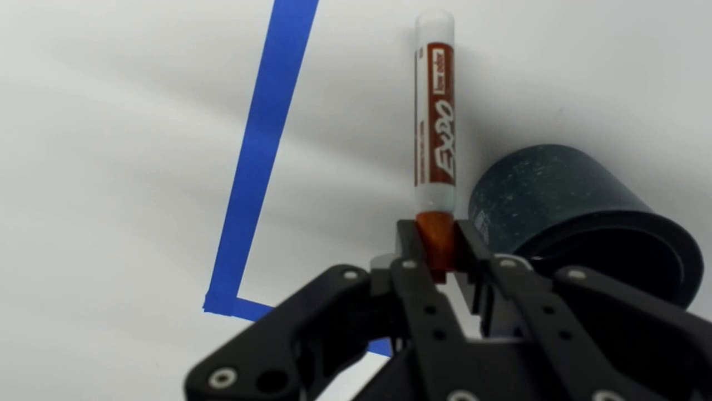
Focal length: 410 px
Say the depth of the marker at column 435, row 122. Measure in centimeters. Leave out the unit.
17.9

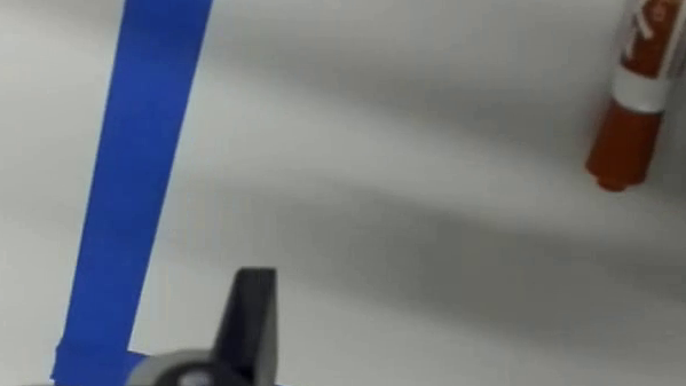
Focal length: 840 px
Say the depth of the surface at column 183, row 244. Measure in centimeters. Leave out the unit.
27.8

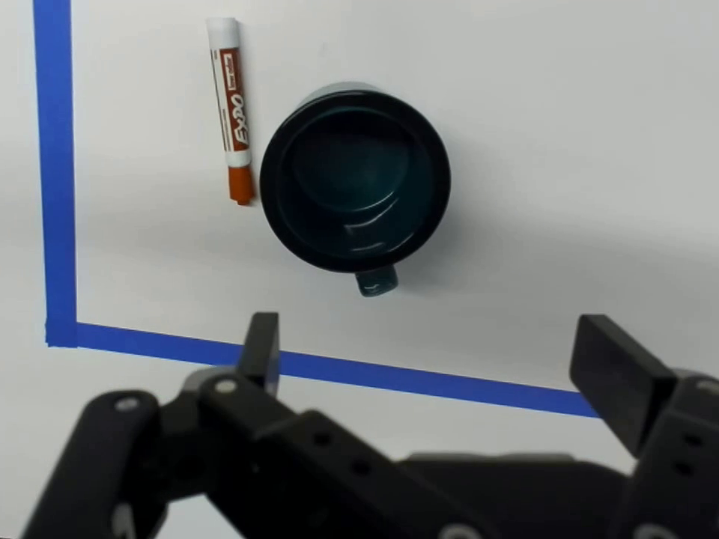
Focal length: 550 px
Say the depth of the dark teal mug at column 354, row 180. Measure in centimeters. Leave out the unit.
36.3

